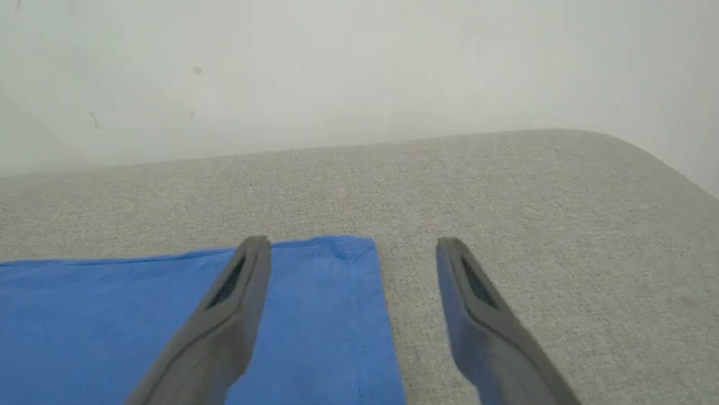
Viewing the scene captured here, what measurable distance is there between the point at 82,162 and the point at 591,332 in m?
0.542

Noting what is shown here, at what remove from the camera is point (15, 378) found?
19.6 cm

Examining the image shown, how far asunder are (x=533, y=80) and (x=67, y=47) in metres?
0.514

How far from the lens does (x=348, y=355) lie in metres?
0.204

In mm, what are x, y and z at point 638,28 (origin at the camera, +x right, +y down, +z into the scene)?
(325, -203, 500)

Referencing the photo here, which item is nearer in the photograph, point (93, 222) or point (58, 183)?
point (93, 222)

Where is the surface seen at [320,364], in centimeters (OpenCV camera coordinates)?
(-1.8, 7.4, 20.0)

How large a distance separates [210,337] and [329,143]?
47.5 centimetres

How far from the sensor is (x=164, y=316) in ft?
0.733

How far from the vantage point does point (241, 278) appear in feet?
0.300

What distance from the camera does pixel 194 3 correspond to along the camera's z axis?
1.377 ft

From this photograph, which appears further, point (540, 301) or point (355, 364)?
point (540, 301)

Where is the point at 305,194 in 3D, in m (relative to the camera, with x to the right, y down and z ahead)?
(-0.041, -0.006, 0.323)

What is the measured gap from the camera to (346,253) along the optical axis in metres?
0.258

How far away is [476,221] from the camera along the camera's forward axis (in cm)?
29.0

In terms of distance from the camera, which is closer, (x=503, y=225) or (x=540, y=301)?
(x=540, y=301)

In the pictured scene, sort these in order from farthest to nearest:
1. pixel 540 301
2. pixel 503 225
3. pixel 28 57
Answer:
pixel 28 57
pixel 503 225
pixel 540 301

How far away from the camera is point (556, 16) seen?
0.479 meters

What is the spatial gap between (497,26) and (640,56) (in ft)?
0.638

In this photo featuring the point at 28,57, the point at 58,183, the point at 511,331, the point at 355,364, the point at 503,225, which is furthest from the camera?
the point at 28,57

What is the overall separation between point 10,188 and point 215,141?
21.3 centimetres

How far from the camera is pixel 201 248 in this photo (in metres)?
0.270

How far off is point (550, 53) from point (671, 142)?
10.31 inches
